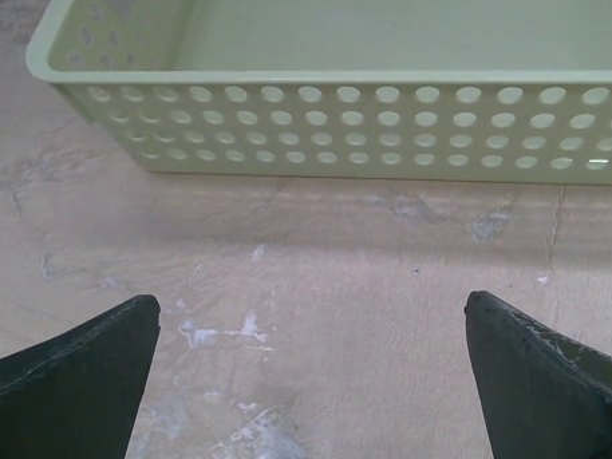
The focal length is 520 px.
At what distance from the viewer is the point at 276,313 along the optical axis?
0.778ft

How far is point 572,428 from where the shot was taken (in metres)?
0.083

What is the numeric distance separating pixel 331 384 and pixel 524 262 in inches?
3.93

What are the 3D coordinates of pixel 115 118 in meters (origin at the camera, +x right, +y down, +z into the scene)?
(-0.083, -0.049, 0.233)

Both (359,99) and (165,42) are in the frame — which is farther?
(165,42)

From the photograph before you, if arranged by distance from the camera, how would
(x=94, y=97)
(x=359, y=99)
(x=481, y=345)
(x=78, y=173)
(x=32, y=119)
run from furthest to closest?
(x=32, y=119), (x=78, y=173), (x=94, y=97), (x=359, y=99), (x=481, y=345)

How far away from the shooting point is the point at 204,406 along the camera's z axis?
8.87 inches

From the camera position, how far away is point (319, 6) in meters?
0.317

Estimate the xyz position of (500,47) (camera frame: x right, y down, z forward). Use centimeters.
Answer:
(10.8, -10.1, 28.1)

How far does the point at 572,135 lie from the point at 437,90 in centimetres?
6.3

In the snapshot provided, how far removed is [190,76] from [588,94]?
14.4 centimetres

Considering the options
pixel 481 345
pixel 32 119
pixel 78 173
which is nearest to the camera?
pixel 481 345

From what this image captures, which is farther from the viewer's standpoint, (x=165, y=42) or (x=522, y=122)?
(x=165, y=42)

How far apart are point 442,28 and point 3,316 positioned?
27.8 centimetres

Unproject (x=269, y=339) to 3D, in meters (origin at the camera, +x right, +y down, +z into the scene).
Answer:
(-0.016, 0.048, 0.233)

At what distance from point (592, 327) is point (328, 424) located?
11.6cm

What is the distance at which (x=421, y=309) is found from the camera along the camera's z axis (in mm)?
226

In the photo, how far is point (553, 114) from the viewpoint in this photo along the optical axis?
18.9 cm

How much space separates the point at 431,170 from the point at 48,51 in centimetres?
17.2

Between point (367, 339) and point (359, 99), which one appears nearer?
point (359, 99)

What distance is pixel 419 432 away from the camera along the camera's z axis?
20.5cm

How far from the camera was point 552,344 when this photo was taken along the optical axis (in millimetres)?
100

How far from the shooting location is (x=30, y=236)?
0.923 ft
